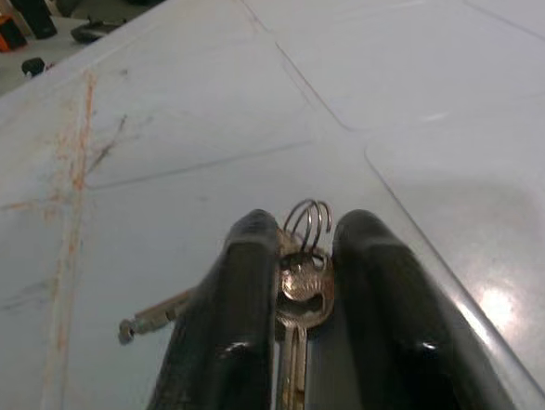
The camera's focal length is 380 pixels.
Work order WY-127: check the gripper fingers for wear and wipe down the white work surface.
[request] Estimate depth: pixel <72, 271>.
[reply] 4.8 inches
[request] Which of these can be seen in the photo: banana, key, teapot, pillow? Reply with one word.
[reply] Key
[request] depth check: pixel <413, 72> vs the point near <298, 288>, which is farther
[reply] pixel <413, 72>
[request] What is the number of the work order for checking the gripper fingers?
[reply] The work order number is WY-127.
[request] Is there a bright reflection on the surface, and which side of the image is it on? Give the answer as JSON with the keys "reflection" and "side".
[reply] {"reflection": true, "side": "right"}
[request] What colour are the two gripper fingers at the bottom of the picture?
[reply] The two gripper fingers are black.
